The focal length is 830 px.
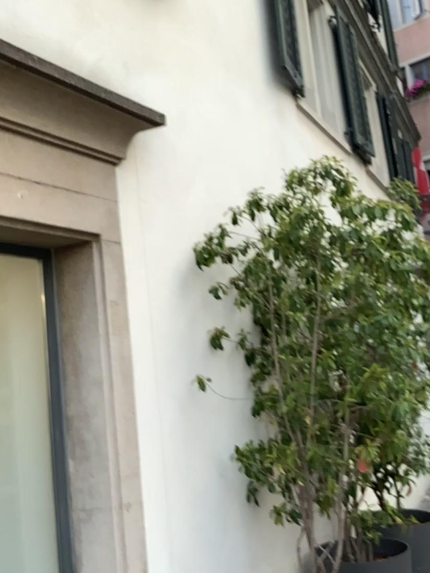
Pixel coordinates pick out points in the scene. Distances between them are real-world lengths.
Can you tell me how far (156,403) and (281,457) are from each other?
0.68m

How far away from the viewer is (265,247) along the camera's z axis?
4168mm

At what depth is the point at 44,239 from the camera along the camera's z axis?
336cm

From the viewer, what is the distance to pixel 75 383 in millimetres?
3478

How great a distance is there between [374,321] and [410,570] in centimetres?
153

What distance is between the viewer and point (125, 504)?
3.43m

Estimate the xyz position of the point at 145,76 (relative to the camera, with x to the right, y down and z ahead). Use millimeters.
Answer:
(-339, -1023, 4034)

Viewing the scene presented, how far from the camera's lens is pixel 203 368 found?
415cm

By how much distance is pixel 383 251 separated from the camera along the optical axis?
3.90 meters

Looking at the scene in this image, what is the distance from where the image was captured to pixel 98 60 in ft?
11.8

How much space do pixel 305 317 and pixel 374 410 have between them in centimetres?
54

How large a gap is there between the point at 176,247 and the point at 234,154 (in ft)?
3.63

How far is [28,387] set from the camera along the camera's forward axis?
3680mm

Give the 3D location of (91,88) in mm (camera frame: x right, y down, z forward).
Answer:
(-503, -805, 3374)

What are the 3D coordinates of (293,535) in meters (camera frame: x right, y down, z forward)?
(0.43, 1.37, 4.68)

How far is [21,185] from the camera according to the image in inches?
122
